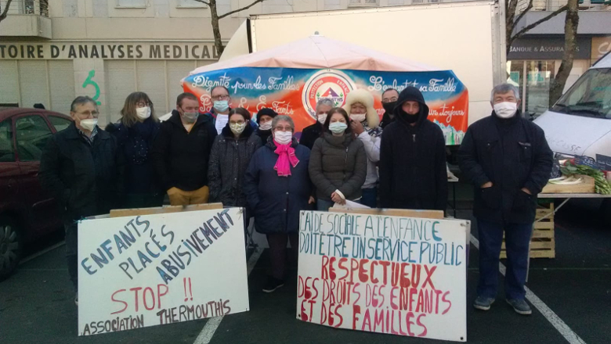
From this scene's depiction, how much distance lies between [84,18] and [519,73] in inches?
564

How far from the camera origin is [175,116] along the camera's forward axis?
513 cm

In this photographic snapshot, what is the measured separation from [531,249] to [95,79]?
580 inches

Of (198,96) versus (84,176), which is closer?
(84,176)

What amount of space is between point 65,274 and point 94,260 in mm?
1947

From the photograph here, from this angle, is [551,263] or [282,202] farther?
[551,263]

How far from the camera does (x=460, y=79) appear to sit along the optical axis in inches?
318

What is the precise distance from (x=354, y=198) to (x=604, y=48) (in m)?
16.7

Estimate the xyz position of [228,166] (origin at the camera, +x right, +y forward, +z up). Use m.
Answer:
(-0.72, 5.02, 0.05)

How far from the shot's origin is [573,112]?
7480mm

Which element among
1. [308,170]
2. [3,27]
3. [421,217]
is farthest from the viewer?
[3,27]

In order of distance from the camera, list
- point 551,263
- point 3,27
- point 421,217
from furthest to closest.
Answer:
point 3,27 > point 551,263 > point 421,217

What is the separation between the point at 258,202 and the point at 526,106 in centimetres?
1571

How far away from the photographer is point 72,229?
4750mm

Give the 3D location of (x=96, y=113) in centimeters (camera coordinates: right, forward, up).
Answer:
(-189, 486, 53)

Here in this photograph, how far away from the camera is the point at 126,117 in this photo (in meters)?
5.26

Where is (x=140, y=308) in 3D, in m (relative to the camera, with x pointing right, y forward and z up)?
(-1.33, 4.33, -1.11)

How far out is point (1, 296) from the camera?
17.2ft

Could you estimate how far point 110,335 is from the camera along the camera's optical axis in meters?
4.30

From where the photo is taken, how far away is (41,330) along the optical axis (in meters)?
4.45

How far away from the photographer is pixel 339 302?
14.1 ft

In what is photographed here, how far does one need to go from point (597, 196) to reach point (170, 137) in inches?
165

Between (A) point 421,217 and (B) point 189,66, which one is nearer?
(A) point 421,217
